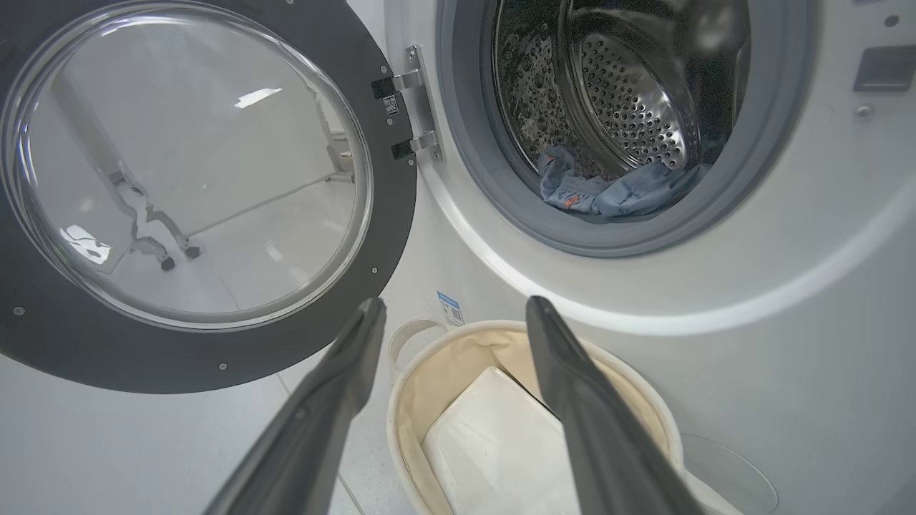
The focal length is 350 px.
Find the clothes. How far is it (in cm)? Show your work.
Pixel: (607, 196)
Endpoints: (541, 176), (679, 193)
Size in the image = sqrt((679 - 541)**2 + (193 - 176)**2) = 139 px
Physical size ~ 15.9 cm
Depth = focal length * physical size / size in the image = 350 * 15.9 / 139 = 40.0 cm
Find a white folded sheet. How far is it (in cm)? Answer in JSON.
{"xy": [494, 443], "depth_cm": 44.0}
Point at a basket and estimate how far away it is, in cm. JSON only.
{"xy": [436, 372], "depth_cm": 45.9}
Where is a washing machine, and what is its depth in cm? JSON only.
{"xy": [788, 322], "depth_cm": 24.3}
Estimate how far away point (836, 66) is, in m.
0.18
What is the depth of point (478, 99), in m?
0.42
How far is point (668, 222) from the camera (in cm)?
29.5
